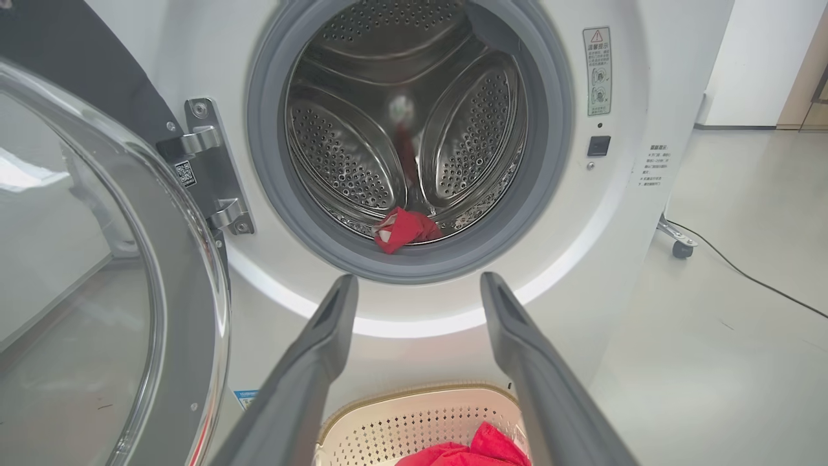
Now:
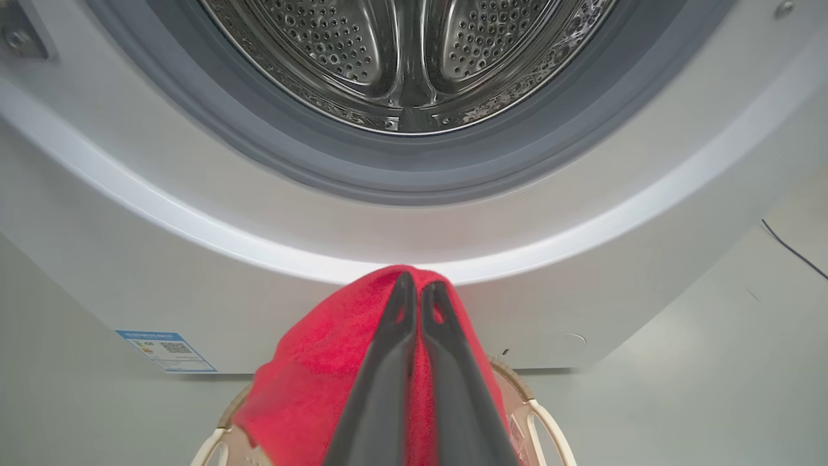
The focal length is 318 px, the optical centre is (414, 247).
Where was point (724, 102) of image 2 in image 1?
[582, 207]
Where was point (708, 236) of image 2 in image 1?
[613, 278]
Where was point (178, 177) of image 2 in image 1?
[300, 282]
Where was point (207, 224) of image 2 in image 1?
[312, 307]
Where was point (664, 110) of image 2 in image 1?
[552, 216]
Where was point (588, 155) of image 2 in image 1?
[521, 242]
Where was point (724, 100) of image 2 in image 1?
[582, 206]
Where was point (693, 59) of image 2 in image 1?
[555, 192]
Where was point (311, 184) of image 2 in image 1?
[371, 277]
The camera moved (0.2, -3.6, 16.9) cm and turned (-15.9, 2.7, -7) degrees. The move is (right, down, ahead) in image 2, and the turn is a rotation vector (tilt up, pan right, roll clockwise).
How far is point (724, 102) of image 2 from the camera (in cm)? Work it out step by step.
Match in image 1: (582, 207)
Lens distortion: too large to triangulate
Depth: about 18.1 cm
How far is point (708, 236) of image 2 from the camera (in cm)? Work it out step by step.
Match in image 1: (613, 278)
Lens distortion: too large to triangulate
Depth: about 24.5 cm
